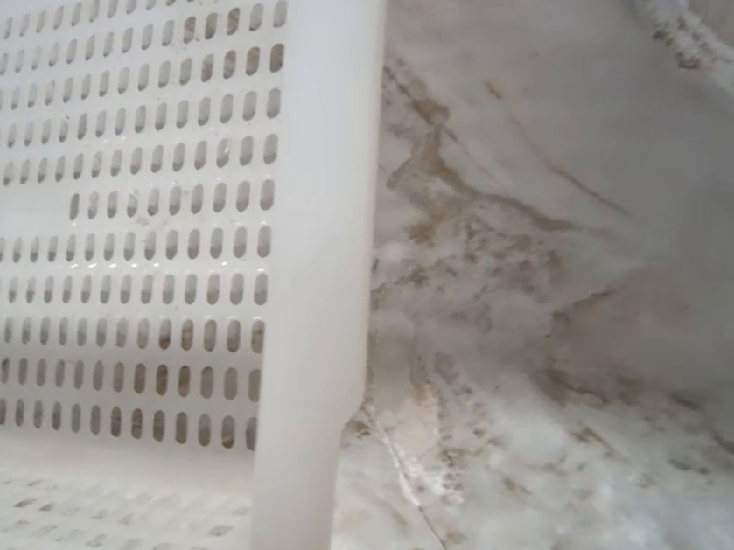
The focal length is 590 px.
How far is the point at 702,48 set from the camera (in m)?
0.194

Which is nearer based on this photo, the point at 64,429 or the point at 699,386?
the point at 699,386

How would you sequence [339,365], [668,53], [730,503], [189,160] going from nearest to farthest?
1. [339,365]
2. [730,503]
3. [668,53]
4. [189,160]

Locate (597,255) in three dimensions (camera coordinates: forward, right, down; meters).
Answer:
(0.187, 0.068, -0.004)

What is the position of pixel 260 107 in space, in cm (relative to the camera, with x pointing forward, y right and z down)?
(21.8, -4.0, -5.5)

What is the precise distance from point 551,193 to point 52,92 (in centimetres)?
20.2

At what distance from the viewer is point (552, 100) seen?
0.202m

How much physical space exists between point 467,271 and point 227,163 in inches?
3.70

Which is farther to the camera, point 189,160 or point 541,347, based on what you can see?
point 189,160

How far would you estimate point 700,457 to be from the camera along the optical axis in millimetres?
168

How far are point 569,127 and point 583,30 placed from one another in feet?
0.097

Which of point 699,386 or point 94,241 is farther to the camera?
point 94,241

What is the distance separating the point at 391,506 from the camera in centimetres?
18.5

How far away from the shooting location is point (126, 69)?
0.239m

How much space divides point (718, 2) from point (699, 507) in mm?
136

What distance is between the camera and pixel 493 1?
21.4cm

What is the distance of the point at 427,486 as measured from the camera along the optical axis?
184mm

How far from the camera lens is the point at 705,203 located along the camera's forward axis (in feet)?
0.602

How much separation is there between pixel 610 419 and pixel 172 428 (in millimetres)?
143

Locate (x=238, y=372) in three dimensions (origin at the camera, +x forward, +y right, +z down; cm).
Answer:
(19.9, -4.5, 3.2)

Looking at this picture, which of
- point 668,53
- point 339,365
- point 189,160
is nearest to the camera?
point 339,365

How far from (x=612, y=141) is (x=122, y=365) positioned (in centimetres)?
18.1

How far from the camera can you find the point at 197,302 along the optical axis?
8.21 inches
